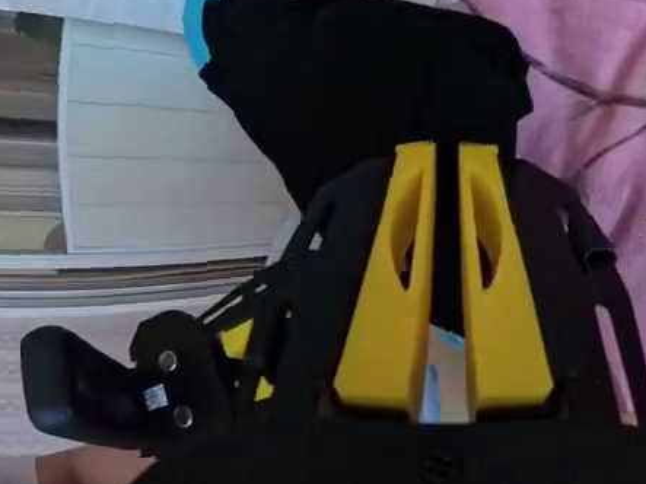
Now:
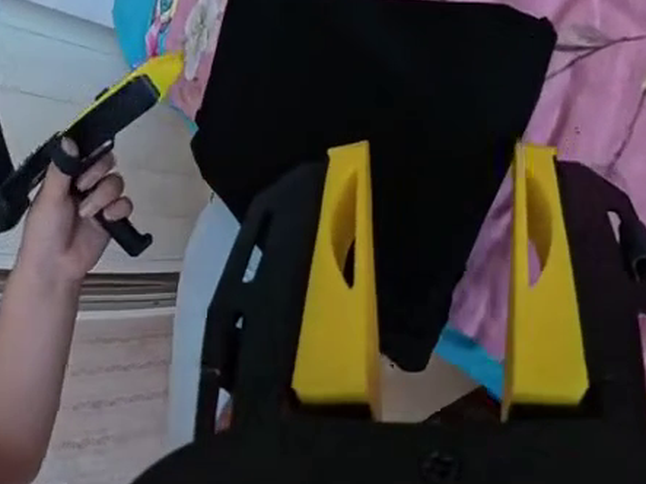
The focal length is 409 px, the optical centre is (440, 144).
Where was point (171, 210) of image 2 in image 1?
[265, 197]
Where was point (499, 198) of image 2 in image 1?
hidden
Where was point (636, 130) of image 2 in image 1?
out of view
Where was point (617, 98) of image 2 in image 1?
out of view
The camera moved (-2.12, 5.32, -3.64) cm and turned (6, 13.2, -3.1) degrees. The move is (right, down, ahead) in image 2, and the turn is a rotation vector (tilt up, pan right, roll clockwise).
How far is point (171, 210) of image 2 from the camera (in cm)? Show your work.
Match in image 1: (265, 197)
Lens distortion: too large to triangulate
Depth by eye ≈ 131.2 cm
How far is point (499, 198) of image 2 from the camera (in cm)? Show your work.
Match in image 1: hidden, so can't triangulate
Depth by eye ≈ 20.1 cm
